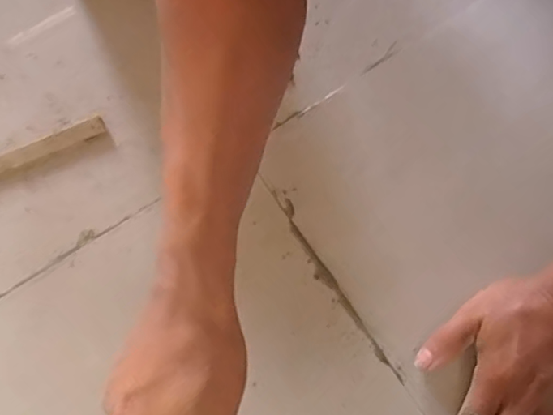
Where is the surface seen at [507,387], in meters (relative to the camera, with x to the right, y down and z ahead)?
(0.160, 0.124, 0.367)

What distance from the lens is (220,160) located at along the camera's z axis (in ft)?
0.851

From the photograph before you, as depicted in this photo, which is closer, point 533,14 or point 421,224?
point 421,224

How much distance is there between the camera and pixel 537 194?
1.414 feet

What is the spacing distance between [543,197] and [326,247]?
18.6cm

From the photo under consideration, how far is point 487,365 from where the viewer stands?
1.219 ft

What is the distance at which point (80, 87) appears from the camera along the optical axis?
475 millimetres

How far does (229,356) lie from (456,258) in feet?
0.773

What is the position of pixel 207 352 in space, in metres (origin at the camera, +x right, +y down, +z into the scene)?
(-0.034, 0.071, 0.259)

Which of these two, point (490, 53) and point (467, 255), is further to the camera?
point (490, 53)

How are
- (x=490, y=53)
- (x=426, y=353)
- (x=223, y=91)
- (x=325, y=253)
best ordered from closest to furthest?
(x=223, y=91) < (x=426, y=353) < (x=325, y=253) < (x=490, y=53)

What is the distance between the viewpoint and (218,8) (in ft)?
0.796

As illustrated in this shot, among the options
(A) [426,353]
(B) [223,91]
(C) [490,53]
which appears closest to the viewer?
(B) [223,91]

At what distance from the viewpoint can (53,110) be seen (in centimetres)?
46.9

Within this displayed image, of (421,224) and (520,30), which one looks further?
(520,30)

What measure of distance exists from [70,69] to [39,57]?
0.115 feet

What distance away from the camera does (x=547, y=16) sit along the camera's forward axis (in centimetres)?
48.0

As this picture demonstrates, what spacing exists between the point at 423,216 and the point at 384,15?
197 millimetres

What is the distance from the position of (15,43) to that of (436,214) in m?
0.431

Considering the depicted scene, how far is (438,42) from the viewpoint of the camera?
481mm

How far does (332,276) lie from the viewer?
1.383ft

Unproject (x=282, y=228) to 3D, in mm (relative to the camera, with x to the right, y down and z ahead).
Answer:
(5, 17, 433)

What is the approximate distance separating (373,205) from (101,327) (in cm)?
24.3
